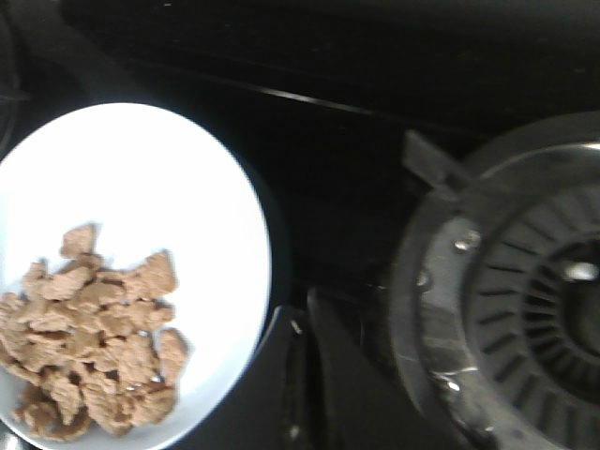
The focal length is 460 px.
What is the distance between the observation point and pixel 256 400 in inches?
2.89

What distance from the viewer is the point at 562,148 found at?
204 mm

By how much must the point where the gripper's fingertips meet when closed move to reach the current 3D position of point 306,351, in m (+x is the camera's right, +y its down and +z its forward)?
(-0.001, -0.004, -0.022)

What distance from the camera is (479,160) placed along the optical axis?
218mm

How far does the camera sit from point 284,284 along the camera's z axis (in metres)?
0.239

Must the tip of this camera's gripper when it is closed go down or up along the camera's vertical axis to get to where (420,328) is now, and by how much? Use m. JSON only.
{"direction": "down", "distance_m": 0.021}

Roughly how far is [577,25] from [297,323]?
222 mm

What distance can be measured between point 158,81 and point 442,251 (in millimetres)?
186

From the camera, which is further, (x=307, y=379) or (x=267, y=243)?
(x=267, y=243)

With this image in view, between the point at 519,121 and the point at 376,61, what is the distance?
3.09 inches

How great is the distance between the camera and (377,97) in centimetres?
24.5

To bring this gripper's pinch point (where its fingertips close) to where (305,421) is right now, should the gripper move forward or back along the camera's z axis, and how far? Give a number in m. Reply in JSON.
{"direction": "back", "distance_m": 0.041}

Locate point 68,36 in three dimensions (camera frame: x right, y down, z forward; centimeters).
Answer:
(-14.2, -11.1, 29.1)

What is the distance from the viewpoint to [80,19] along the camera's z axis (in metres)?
0.291

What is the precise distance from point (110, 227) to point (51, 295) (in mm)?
47

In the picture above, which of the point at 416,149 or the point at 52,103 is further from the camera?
the point at 52,103

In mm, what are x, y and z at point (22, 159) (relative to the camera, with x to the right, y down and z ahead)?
(-156, -31, 265)

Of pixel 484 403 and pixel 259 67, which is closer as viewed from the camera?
pixel 484 403

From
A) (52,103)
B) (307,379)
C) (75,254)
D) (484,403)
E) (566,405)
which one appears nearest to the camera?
(307,379)

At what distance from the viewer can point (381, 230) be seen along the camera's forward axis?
0.233 meters

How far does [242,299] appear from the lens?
0.240m

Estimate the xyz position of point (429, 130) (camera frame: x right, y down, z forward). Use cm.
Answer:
(6.8, -4.2, 23.6)

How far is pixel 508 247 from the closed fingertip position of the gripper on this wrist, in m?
0.115

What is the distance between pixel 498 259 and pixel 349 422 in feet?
0.484

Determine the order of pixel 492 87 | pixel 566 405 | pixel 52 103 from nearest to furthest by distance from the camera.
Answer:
pixel 566 405
pixel 492 87
pixel 52 103

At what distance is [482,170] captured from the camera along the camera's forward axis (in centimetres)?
21.5

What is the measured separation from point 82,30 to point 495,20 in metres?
0.240
